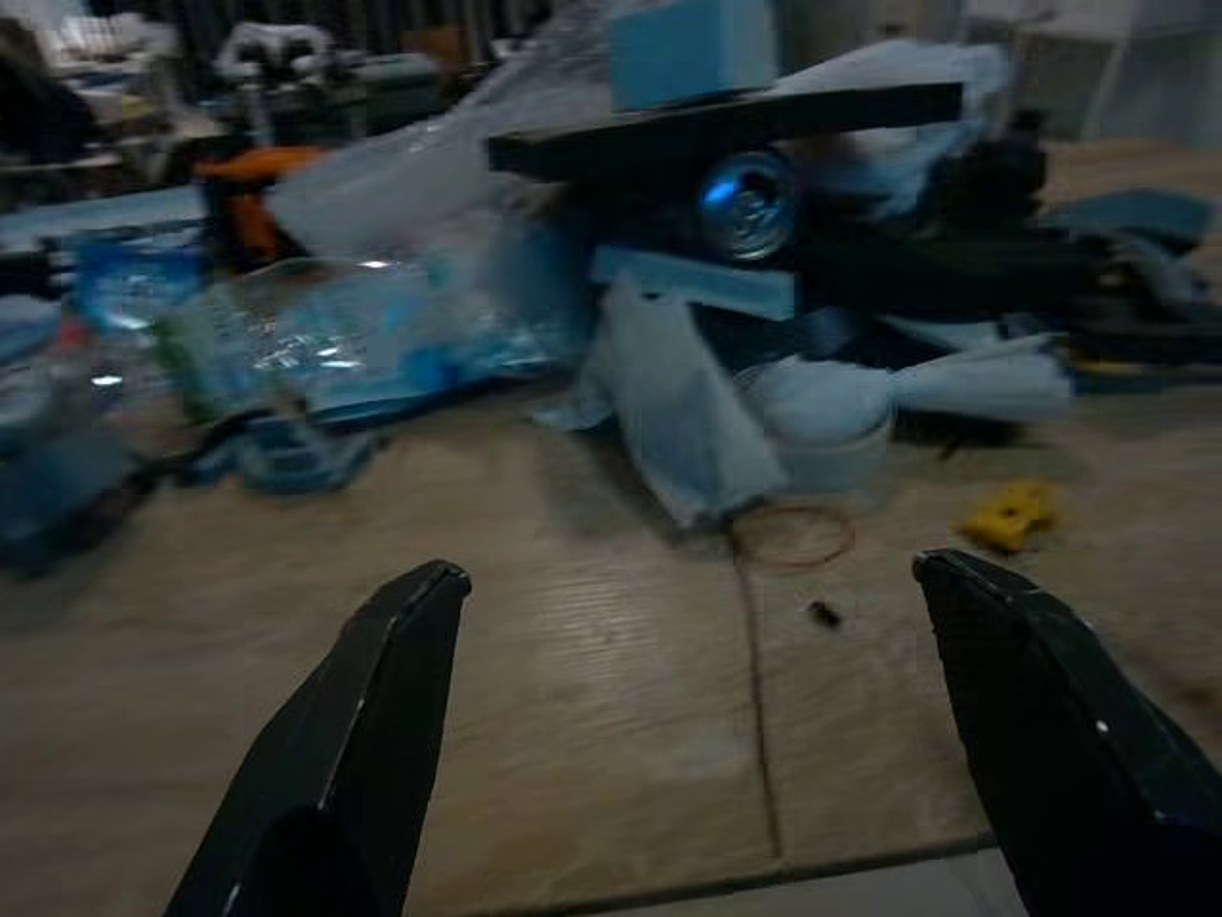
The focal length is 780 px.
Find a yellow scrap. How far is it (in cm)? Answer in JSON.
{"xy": [1009, 512], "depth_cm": 32.6}
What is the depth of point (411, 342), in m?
0.41
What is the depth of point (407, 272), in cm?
42.6
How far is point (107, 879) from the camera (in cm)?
21.9
